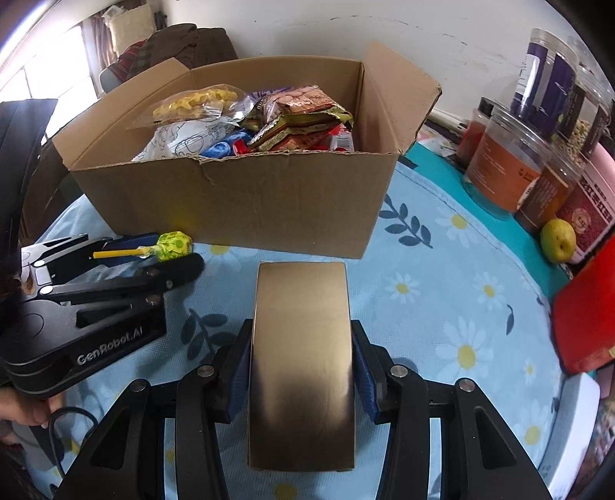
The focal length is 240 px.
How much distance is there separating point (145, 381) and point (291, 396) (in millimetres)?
56

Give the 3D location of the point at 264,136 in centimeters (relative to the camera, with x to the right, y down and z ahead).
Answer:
(-2.7, -8.6, 14.4)

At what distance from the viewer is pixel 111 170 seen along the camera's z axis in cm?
9.9

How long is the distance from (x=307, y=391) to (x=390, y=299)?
0.089 m

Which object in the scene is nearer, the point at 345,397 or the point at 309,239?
the point at 345,397

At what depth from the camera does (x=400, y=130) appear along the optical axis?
0.094m

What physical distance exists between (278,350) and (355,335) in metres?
0.034

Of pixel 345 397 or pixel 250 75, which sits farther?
pixel 250 75

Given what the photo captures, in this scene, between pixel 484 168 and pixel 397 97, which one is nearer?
pixel 397 97

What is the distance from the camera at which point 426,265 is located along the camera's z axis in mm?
160

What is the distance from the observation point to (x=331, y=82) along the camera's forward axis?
0.238 m

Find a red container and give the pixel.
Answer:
(588,307)

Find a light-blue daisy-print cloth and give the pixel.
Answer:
(441, 277)

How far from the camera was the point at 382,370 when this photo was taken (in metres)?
0.074

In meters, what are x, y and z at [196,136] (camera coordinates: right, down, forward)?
(-0.094, -0.111, 0.171)

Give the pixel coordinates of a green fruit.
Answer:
(558, 240)

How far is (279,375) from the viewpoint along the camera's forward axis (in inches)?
3.38

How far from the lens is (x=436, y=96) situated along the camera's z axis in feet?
0.224

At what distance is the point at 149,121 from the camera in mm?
163

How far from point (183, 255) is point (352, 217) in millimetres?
116
